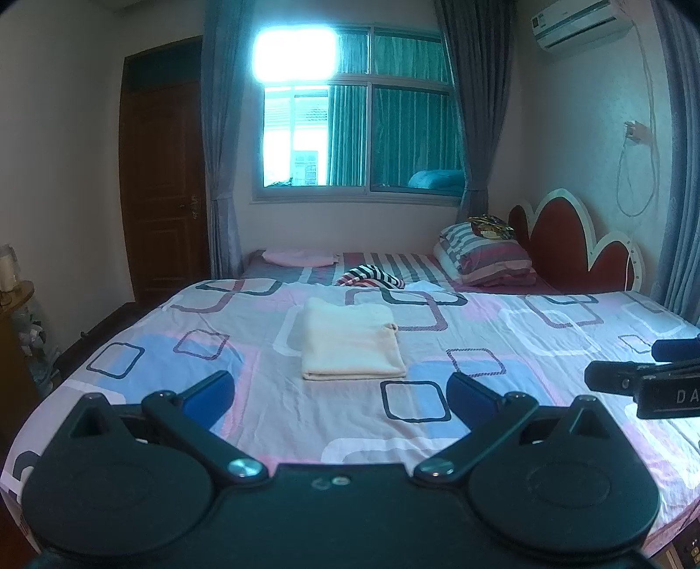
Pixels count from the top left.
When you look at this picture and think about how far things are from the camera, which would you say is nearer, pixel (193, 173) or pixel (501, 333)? Pixel (501, 333)
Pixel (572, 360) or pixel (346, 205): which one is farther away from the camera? Pixel (346, 205)
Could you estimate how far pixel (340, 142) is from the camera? 232 cm
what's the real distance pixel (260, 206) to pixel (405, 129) 127 cm
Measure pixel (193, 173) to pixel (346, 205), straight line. 122 cm
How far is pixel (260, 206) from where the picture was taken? 235 cm
